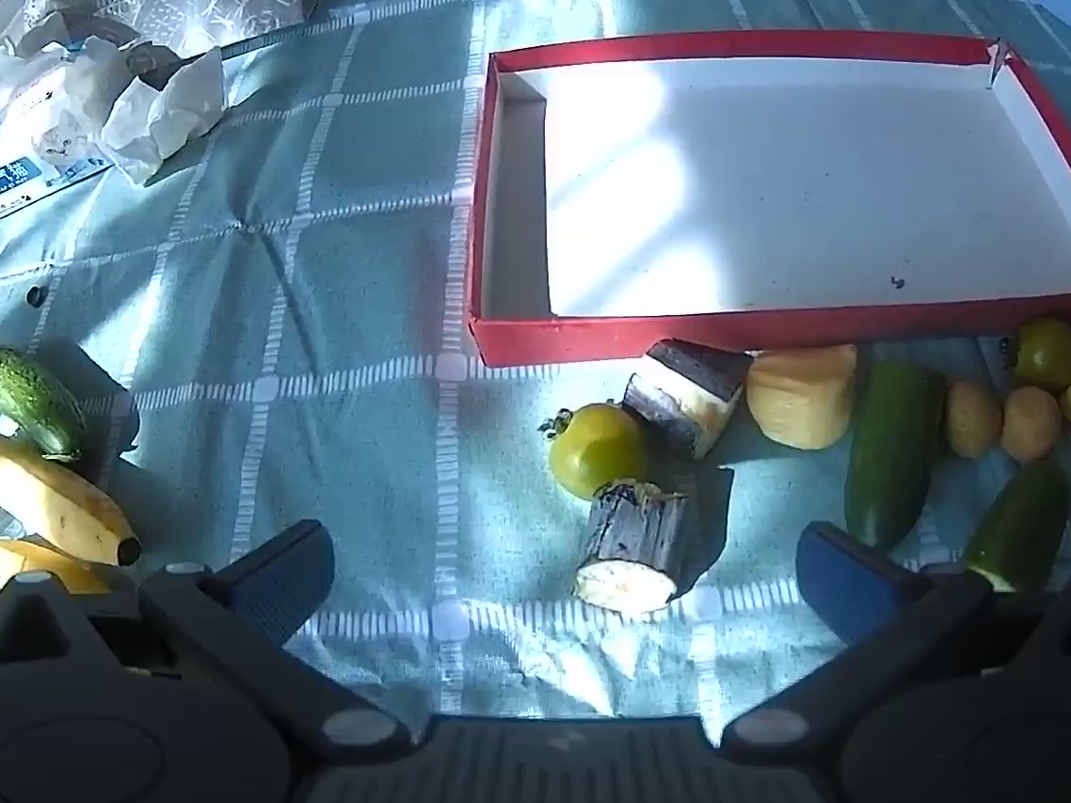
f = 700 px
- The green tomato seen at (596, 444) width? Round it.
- About 0.03 m
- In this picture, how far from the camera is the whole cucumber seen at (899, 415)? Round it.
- About 0.23 m
